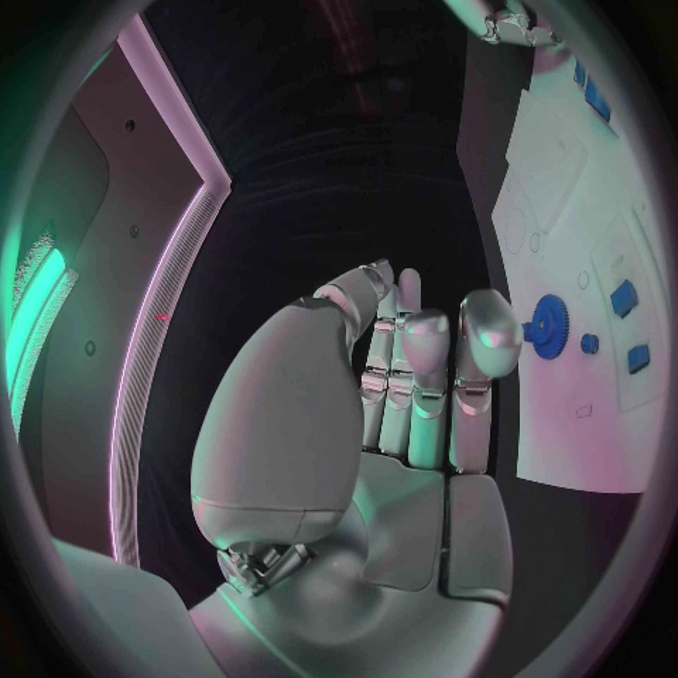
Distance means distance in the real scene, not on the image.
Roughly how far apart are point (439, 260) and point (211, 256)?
1488mm

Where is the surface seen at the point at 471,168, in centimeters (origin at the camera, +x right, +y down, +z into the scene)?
(36.0, -38.0, 38.3)

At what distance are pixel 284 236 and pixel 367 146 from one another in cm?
77.2

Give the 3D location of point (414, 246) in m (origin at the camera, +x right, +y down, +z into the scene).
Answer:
(0.311, -0.317, 0.754)

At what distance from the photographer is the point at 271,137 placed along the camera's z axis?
1.169 metres

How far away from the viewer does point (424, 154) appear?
0.914 m

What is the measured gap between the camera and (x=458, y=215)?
0.744 m

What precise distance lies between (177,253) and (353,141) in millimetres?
1502

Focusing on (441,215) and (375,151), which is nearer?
(441,215)

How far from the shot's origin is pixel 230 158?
4.437ft

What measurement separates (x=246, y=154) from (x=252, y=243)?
938mm

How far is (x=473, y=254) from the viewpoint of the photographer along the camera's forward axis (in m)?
0.671

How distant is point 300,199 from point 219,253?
0.657 meters

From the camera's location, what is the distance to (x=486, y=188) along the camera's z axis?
0.310 m

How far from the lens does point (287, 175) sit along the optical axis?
1.220 metres

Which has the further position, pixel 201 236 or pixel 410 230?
pixel 201 236

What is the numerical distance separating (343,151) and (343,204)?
48.4 centimetres

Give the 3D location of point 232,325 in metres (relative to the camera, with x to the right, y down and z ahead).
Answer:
(-0.576, -0.055, 0.911)

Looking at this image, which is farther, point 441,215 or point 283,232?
point 283,232

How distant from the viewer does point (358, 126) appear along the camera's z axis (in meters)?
0.981

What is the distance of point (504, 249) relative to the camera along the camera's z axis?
0.844ft
